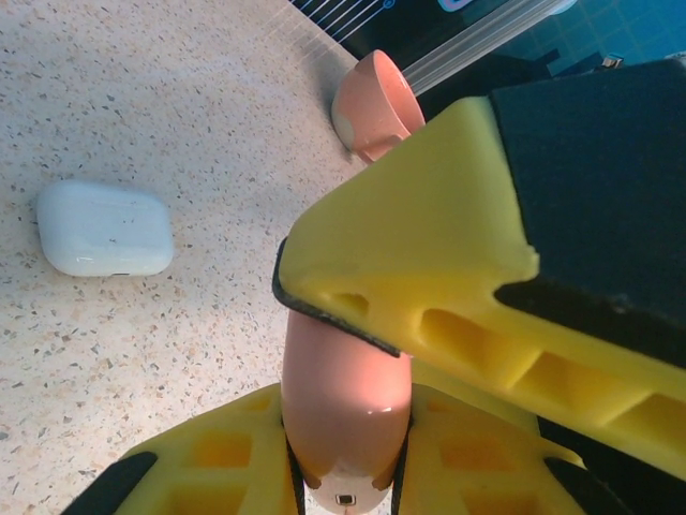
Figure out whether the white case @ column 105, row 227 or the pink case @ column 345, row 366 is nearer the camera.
pink case
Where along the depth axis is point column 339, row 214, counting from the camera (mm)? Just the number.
62
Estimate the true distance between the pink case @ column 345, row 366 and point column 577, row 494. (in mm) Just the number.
35
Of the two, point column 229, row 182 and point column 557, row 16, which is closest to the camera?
point column 229, row 182
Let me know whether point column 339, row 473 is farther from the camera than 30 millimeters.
yes
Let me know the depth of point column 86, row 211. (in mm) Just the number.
181
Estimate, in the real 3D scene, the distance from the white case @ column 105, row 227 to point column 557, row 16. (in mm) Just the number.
711
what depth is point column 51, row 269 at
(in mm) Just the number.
181
